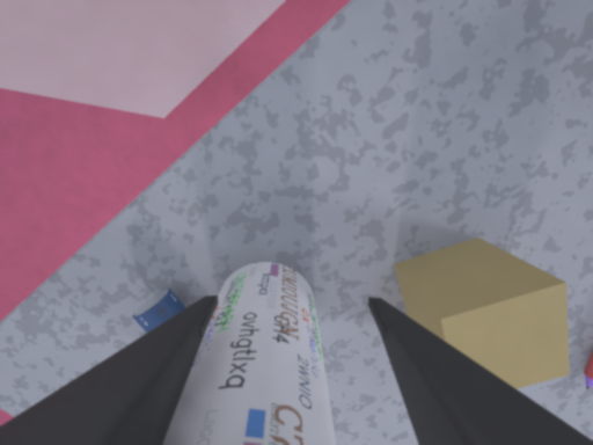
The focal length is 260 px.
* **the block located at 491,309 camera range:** 0.121 metres
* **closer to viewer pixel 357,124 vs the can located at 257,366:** the can located at 257,366
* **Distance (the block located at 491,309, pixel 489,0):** 0.156 metres
